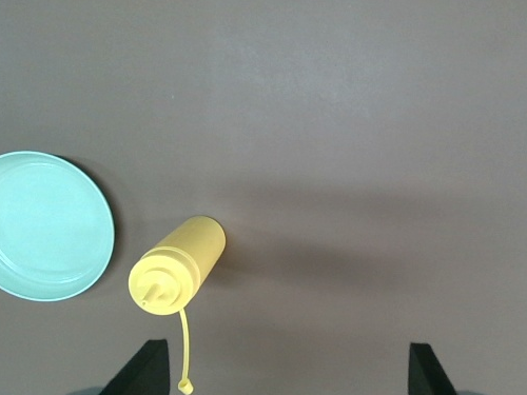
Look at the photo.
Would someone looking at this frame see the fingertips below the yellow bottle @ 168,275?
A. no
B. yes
B
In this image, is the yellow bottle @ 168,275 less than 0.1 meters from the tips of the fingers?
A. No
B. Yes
A
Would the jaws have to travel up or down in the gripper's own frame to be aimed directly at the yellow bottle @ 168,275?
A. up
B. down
B
